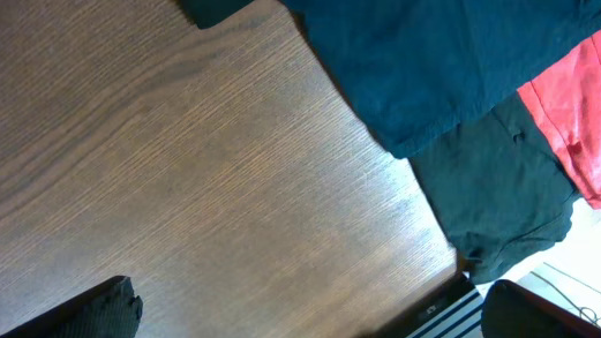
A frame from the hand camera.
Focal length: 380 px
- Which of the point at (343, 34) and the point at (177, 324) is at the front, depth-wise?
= point at (343, 34)
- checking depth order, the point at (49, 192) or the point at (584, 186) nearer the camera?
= point at (49, 192)
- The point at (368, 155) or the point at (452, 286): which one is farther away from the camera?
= point at (452, 286)
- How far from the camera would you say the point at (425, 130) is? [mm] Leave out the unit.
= 297
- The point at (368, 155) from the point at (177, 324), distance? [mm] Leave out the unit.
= 225
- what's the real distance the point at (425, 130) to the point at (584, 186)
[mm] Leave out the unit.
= 172
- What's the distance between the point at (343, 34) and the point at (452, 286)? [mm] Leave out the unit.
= 286
